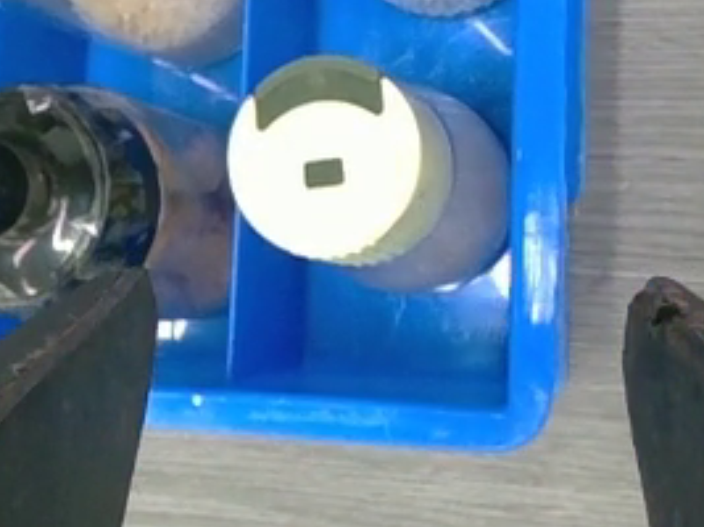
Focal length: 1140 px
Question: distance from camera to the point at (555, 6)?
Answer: 27 centimetres

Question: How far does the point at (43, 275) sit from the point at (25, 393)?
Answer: 18 centimetres

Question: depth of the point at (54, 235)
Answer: 27 centimetres

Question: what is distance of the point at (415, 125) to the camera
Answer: 26 centimetres

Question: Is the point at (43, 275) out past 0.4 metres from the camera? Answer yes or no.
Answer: No

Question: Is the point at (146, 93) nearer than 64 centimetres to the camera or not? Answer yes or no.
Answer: Yes

